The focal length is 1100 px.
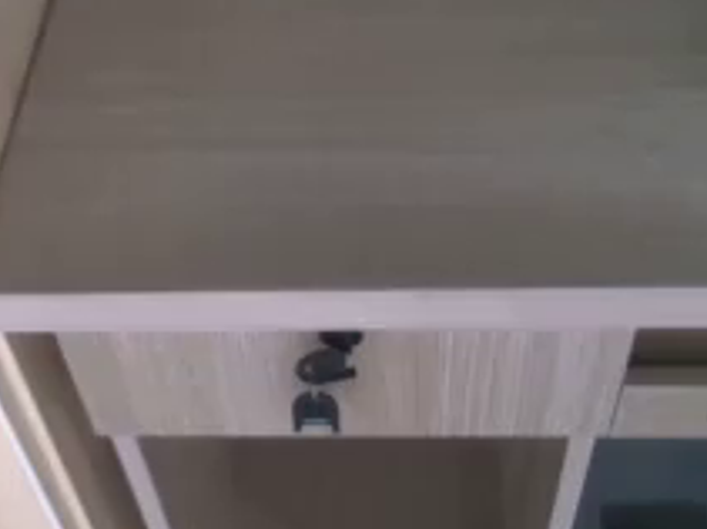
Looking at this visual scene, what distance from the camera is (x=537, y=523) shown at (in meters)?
0.778

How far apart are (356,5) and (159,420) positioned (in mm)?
253

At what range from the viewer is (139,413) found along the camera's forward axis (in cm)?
58.3

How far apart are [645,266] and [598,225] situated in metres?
0.031

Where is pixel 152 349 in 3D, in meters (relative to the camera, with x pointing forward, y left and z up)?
(0.536, 0.095, -0.041)

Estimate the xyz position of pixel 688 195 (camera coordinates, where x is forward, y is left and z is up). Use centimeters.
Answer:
(53.4, -15.7, 3.1)

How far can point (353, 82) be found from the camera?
23.27 inches

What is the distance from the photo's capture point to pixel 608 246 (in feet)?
1.684

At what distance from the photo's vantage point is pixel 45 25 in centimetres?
62.7

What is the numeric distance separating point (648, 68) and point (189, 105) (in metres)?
0.236

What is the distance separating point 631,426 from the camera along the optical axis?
60.1 centimetres

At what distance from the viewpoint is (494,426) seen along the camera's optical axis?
0.599 metres

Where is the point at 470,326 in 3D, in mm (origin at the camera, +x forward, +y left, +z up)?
(510, -55, -28)

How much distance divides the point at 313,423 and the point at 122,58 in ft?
0.729

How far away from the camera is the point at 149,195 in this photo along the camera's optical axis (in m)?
0.537

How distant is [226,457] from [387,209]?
0.519 meters

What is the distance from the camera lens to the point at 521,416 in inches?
23.38

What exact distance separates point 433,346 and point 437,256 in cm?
5.2
